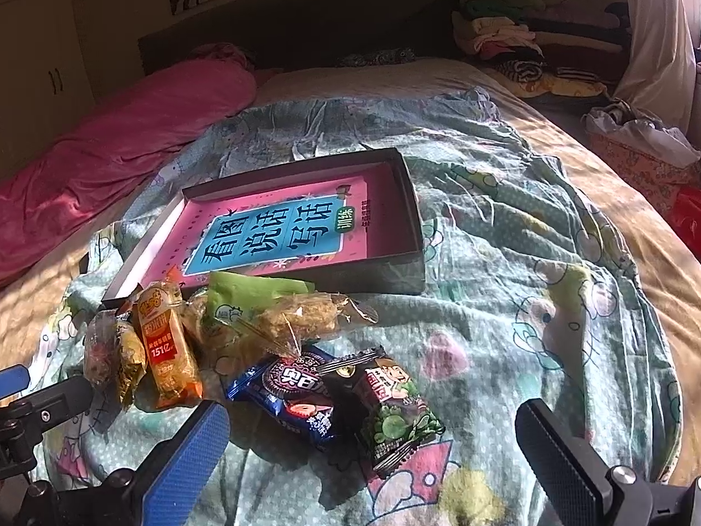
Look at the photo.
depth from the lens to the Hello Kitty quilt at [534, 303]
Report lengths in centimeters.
25
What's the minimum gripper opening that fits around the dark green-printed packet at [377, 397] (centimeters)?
4
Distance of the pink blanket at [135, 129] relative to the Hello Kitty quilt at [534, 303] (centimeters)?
91
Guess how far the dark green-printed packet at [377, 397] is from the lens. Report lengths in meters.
0.18
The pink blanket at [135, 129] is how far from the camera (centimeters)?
62
